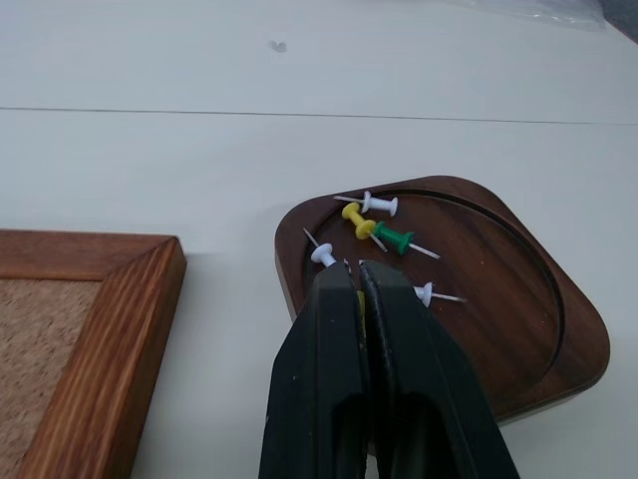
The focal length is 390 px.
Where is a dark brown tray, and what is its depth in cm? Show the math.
Position in the image: (518, 328)
Edge pixels: (293, 208), (608, 359)
Size in the image = sqrt((608 - 293)^2 + (359 - 208)^2) = 349 px
Physical size ≈ 13.0 cm
Distance = focal length * physical size / size in the image = 390 * 13.0 / 349 = 14.5 cm
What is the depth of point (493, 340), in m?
0.14
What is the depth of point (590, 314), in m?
0.14
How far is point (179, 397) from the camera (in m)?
0.12
